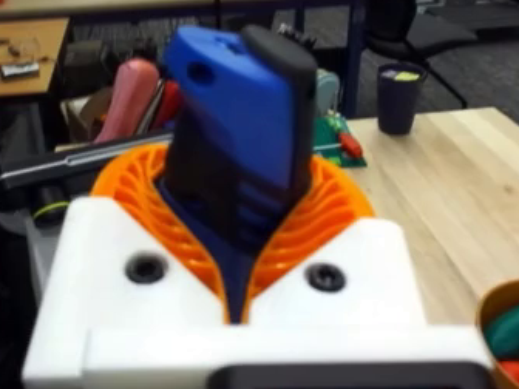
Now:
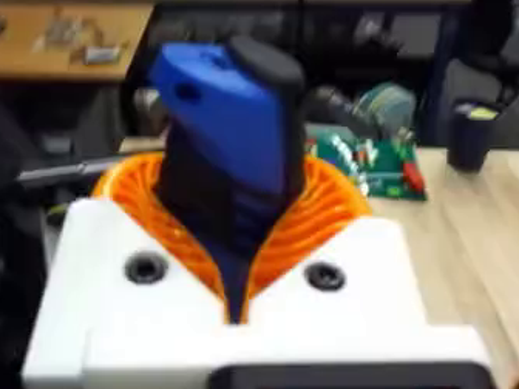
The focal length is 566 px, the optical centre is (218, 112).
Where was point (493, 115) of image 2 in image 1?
[416, 76]
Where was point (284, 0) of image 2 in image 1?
[201, 4]
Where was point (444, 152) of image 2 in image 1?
[374, 120]
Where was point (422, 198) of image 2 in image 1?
[361, 163]
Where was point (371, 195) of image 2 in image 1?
hidden
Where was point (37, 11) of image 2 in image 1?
out of view
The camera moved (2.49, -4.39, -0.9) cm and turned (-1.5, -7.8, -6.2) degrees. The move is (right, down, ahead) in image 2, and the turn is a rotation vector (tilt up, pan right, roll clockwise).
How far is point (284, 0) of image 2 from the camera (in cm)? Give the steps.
Same point in image 1: (201, 4)
Lens distortion: small
With the camera's turn undone = (201, 4) rotated by (1.5, 7.8, 6.2) degrees = (291, -9)
Shift in y = -9 - 0 = -9 px, too small to triangulate
Estimated depth ~ 253.4 cm
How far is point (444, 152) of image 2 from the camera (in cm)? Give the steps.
Same point in image 1: (374, 120)
Lens distortion: small
With the camera's turn undone = (374, 120) rotated by (1.5, 7.8, 6.2) degrees = (459, 127)
Shift in y = 127 - 152 = -25 px
Pixels from centre = 127 - 112 = 15 px
Depth = (focal length * move down - pixels from centre * move ahead) / shift = (566 * (-4.39) - 15 * (-0.9)) / (-25) = (-2484.74 - (-13.5)) / (-25) = -2471.24 / (-25) = 98.8 cm
